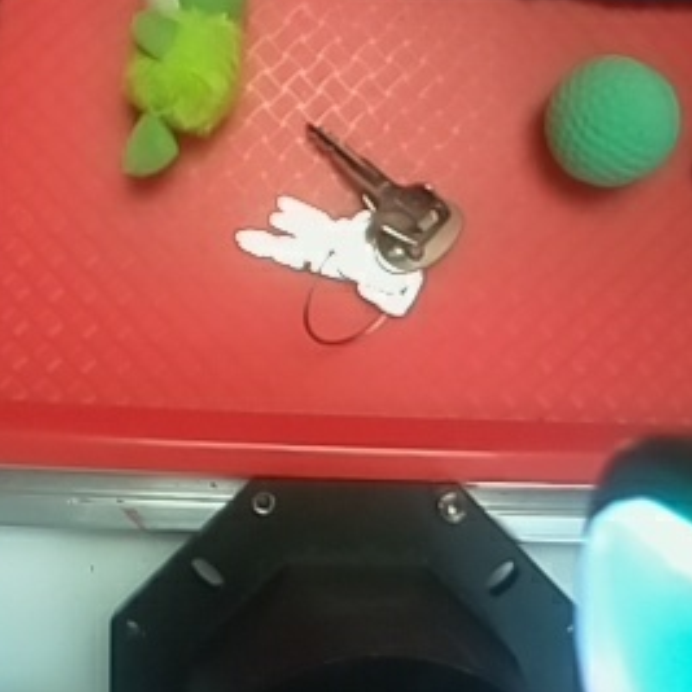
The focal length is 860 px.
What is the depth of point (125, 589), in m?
0.279
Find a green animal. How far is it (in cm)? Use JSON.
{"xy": [182, 47], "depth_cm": 24.7}
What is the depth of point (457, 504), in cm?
27.0
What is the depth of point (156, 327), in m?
0.280
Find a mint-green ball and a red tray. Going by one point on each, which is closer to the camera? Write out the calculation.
Mint-green ball: pixel (615, 123), depth: about 25.1 cm
Red tray: pixel (276, 397), depth: about 27.9 cm
Compare the depths: 25.1 < 27.9
Closer to the camera: mint-green ball
